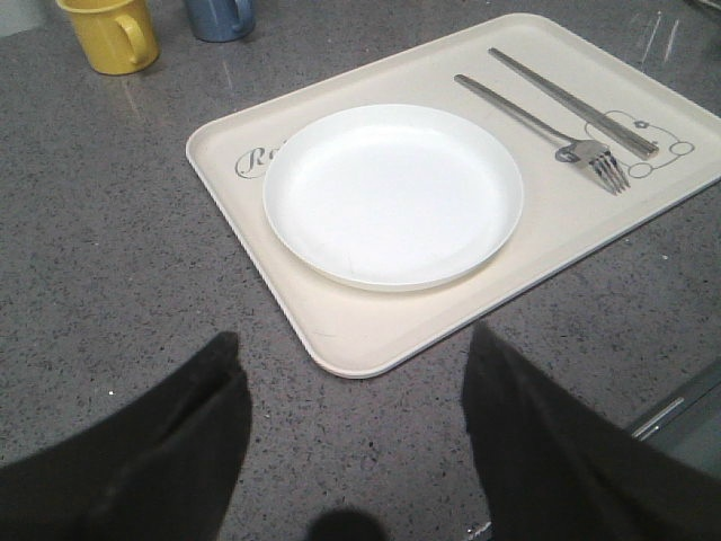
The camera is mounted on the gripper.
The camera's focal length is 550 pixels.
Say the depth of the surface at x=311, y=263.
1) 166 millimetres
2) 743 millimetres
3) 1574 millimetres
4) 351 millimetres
4) 351 millimetres
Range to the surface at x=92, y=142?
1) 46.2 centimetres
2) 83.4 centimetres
1) 46.2 centimetres
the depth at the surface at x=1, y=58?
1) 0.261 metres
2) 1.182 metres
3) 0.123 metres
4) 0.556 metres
4) 0.556 metres
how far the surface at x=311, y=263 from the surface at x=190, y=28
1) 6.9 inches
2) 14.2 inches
2) 14.2 inches
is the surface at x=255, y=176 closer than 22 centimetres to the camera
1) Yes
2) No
2) No
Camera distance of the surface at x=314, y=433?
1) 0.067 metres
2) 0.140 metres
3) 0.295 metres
3) 0.295 metres
